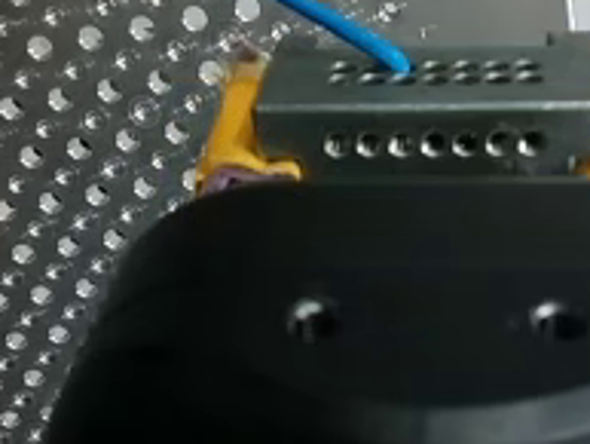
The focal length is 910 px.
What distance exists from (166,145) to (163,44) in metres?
0.040

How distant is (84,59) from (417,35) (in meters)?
0.126

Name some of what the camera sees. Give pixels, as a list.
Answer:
- dark grey rectangular connector [438,96]

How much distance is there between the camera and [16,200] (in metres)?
0.392

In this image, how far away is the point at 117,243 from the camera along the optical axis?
39.9cm

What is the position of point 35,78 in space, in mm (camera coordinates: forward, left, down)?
(370, 99, -55)

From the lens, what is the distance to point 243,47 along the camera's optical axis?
346mm

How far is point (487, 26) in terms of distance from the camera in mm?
330

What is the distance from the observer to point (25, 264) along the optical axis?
1.330ft

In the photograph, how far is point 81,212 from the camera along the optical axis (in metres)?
0.390

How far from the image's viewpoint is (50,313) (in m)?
0.416

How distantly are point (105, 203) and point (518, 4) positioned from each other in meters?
0.183

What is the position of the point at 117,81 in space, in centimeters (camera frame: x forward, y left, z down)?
(36.2, 6.7, -5.3)

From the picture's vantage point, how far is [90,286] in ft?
1.336

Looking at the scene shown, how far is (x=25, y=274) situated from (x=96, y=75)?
0.099 m
